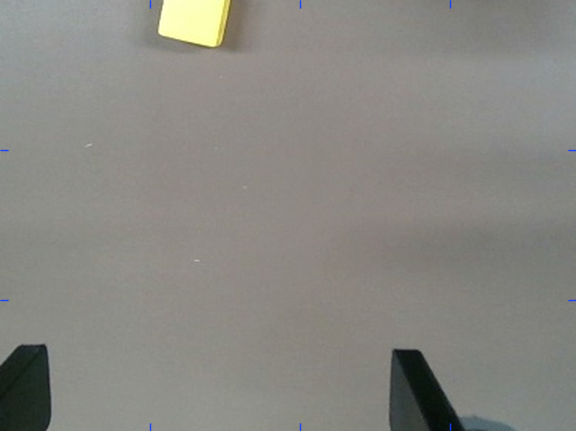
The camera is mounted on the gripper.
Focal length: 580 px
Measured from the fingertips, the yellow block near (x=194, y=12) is 36.5 cm away.
